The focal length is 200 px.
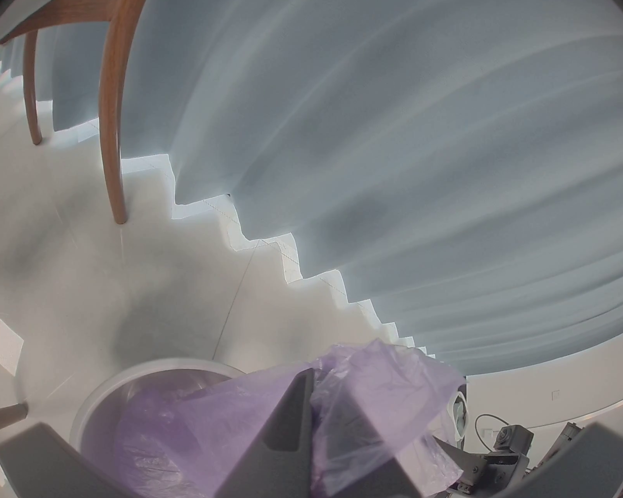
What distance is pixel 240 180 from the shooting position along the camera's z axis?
444mm

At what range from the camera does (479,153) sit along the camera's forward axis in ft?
0.88

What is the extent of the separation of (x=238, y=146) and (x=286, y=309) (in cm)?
40.9

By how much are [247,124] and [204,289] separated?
0.34m

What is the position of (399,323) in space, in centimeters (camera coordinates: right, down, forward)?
(38.9, 32.1, 79.8)

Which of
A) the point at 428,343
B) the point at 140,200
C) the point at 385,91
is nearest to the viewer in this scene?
the point at 385,91

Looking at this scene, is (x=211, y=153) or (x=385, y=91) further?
(x=211, y=153)

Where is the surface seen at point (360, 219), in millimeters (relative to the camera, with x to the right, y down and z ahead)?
(108, -67, 439)

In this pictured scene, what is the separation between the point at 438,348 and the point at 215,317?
1154 mm

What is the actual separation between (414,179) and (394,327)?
0.79 m

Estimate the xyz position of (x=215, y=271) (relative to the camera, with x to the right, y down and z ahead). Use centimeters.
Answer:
(-22.2, 5.0, 43.6)

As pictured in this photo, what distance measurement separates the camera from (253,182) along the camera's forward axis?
0.42m

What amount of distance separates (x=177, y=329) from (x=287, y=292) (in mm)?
301

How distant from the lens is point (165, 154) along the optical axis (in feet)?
1.44

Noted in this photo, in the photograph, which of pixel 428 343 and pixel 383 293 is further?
pixel 428 343

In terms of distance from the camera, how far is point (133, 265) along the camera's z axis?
1.035 feet

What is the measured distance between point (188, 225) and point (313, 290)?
402mm

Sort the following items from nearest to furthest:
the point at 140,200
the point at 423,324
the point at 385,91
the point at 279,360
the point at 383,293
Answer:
the point at 385,91
the point at 140,200
the point at 279,360
the point at 383,293
the point at 423,324

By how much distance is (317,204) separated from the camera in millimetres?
440

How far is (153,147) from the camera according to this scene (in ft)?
1.18

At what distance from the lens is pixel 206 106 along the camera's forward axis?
260mm

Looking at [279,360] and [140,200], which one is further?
[279,360]

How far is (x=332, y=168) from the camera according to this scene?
0.30 m
